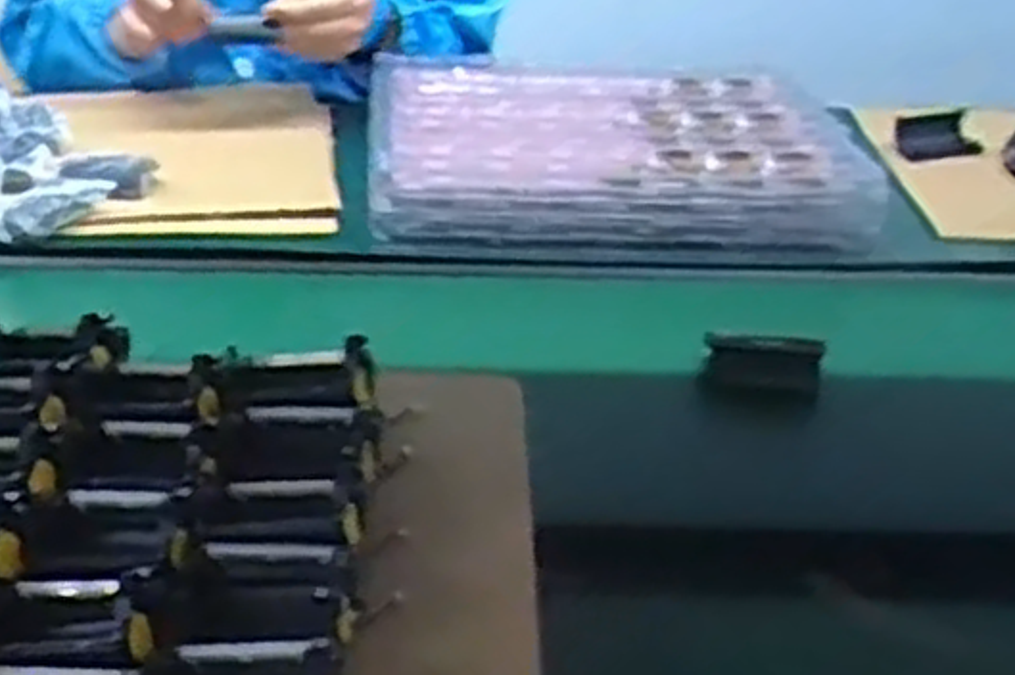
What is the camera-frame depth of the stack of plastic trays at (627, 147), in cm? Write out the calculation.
Opposite edges: (368, 153), (883, 170)
True size across the line of sight ≈ 42.0 cm
Size in the image = √((883 − 368)² + (170 − 153)²) = 515 px
Focal length ≈ 1360 px
Depth = focal length × true size ÷ size in the image = 1360 × 42.0 ÷ 515 = 110.9 cm
